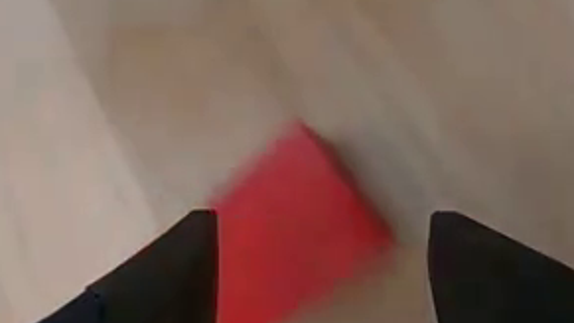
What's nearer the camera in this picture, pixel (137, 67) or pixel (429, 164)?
pixel (429, 164)
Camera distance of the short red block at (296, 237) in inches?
5.0
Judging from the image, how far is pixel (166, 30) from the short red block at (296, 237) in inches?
2.8
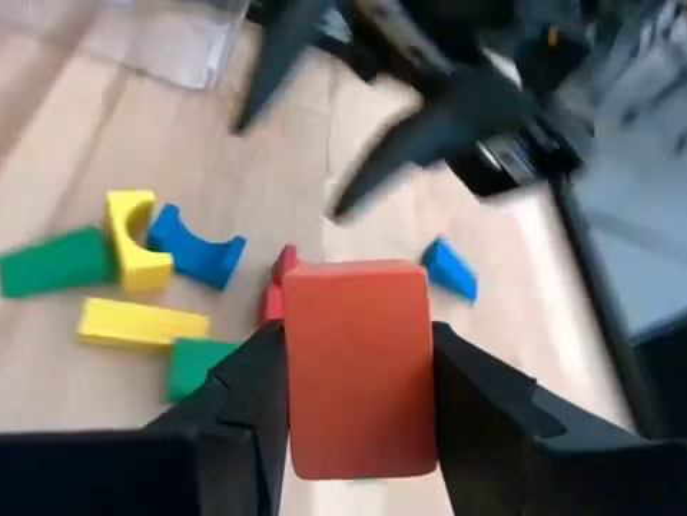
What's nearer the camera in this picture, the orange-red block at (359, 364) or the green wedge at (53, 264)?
orange-red block
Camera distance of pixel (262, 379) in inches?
2.9
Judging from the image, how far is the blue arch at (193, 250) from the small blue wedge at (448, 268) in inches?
8.4
